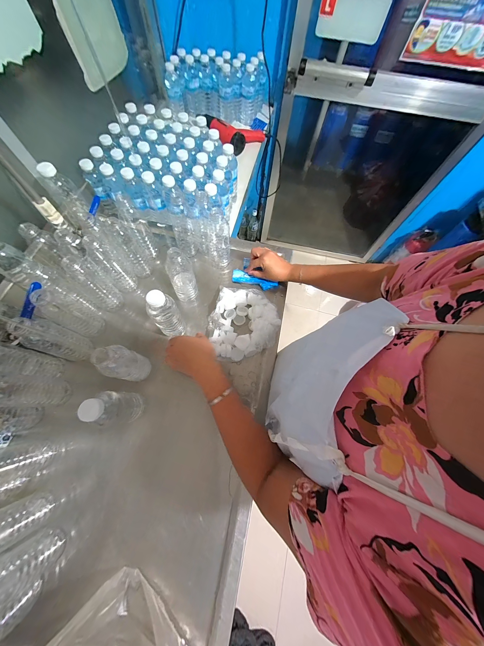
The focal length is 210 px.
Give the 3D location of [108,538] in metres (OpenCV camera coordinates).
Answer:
(-0.241, 0.389, 0.373)

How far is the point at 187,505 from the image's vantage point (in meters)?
0.418

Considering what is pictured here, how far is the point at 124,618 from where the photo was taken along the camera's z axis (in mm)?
344

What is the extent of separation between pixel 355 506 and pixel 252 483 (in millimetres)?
190

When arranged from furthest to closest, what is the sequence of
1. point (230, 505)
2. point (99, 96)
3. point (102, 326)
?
point (99, 96) > point (102, 326) > point (230, 505)

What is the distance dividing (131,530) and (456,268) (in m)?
0.655

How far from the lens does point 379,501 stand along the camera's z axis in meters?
0.158

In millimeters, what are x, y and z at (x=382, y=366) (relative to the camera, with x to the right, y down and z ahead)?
(146, 45, 214)

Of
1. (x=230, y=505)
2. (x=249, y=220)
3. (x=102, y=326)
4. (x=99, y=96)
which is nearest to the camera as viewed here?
(x=230, y=505)

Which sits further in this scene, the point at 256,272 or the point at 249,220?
the point at 249,220

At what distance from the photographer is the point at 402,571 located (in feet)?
0.438

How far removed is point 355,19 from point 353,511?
4.473 ft

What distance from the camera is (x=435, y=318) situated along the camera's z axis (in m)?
0.205

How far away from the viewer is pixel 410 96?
2.762 ft

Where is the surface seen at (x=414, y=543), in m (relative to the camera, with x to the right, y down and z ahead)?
(0.113, 0.145, 0.135)

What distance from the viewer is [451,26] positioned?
27.09 inches

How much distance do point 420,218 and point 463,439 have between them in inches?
66.60

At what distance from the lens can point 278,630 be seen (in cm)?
100.4

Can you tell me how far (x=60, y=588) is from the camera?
0.354 meters

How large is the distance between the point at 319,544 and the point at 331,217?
2259 millimetres

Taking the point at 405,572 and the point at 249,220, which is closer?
the point at 405,572

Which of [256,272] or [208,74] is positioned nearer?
[256,272]

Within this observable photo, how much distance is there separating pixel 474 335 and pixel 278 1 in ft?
4.230
